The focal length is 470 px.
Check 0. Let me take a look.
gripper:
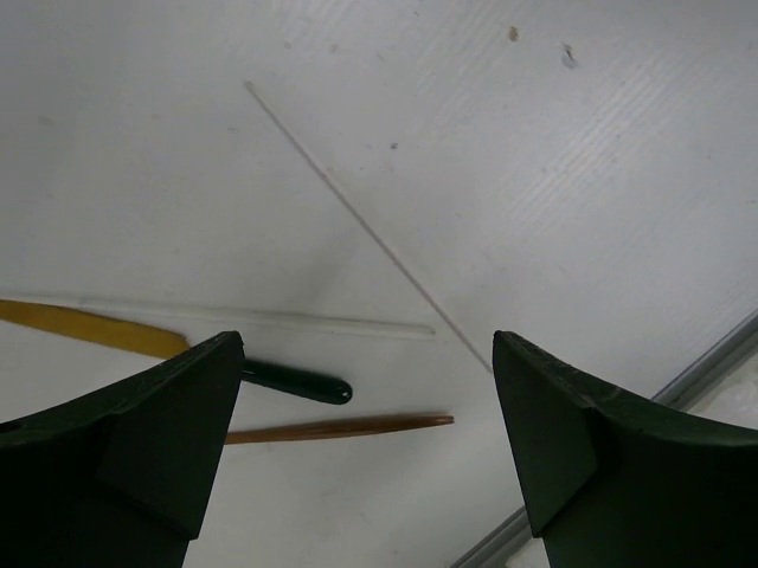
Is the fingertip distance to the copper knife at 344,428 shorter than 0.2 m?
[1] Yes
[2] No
1

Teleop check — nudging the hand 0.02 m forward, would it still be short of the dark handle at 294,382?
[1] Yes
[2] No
1

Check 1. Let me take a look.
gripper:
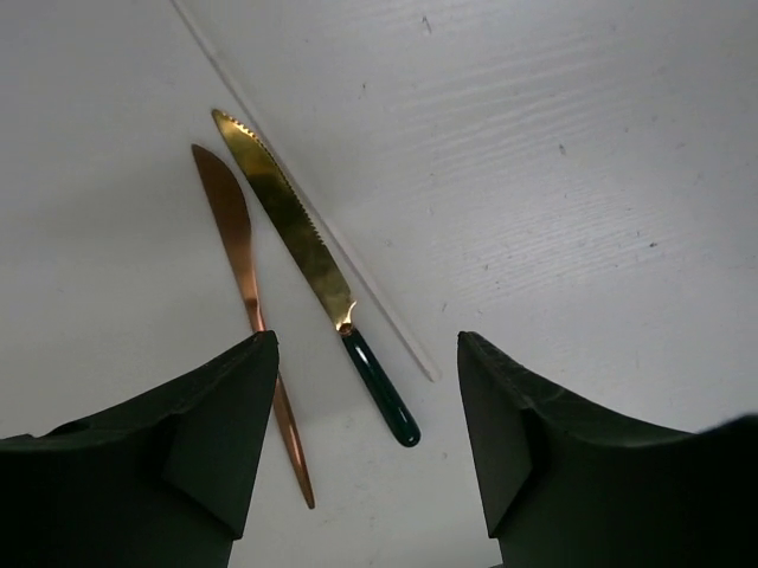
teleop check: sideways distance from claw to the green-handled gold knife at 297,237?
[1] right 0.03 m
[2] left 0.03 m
2

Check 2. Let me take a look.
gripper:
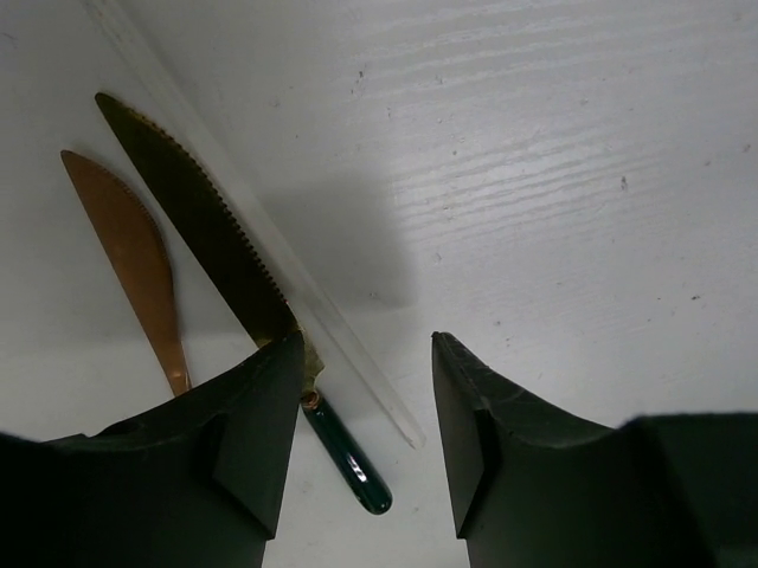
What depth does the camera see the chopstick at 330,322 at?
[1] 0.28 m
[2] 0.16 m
2

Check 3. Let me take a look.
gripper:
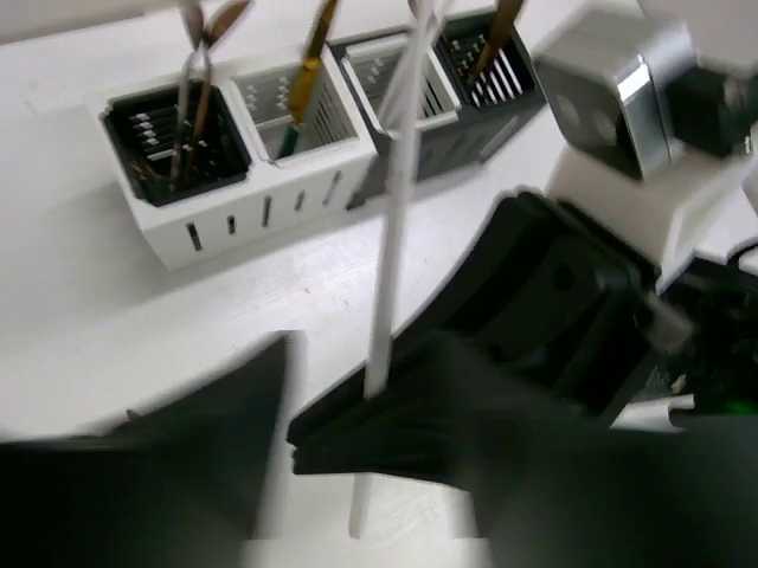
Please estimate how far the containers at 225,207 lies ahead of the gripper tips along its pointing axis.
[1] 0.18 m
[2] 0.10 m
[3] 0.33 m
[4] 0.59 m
1

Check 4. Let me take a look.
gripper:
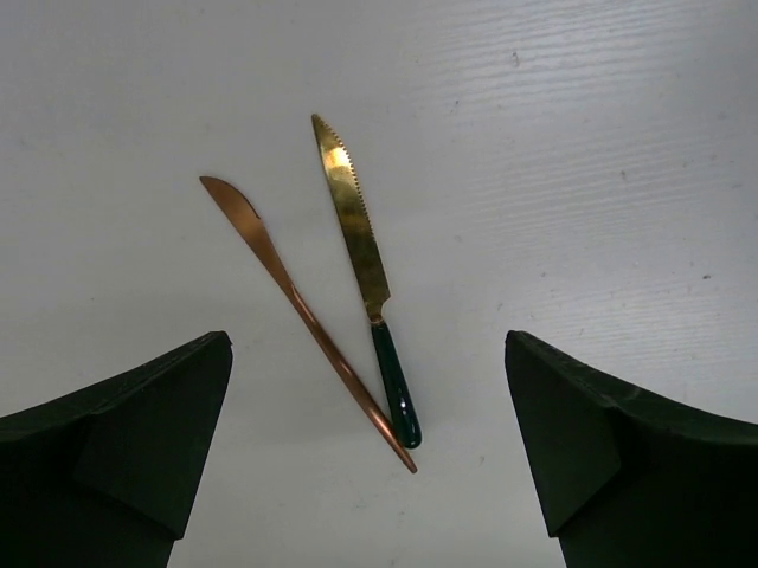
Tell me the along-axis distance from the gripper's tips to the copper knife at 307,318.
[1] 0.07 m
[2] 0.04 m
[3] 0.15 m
1

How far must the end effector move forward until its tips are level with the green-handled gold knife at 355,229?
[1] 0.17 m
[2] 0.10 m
2

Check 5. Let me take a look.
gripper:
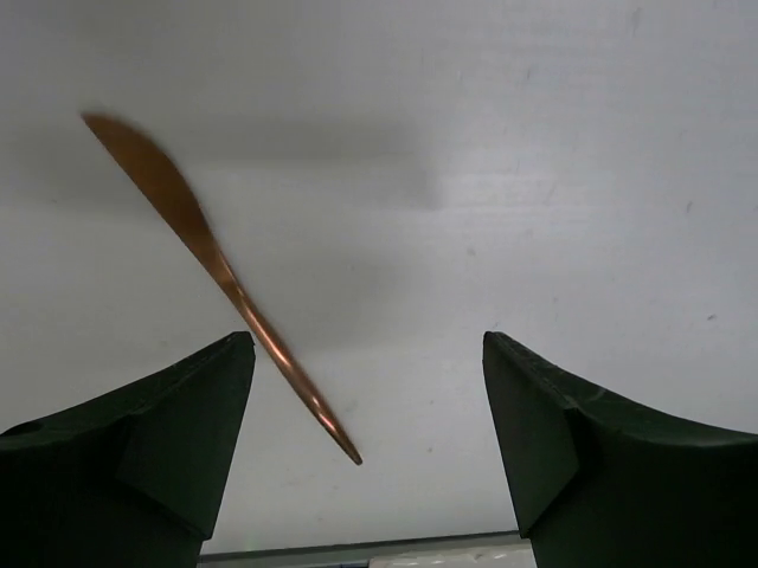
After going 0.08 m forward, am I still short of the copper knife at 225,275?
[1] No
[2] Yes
1

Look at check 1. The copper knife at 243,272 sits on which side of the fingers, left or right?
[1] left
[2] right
1

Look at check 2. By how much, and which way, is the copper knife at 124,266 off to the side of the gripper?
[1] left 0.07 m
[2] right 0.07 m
1

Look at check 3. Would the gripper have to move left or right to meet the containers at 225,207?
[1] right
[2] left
2

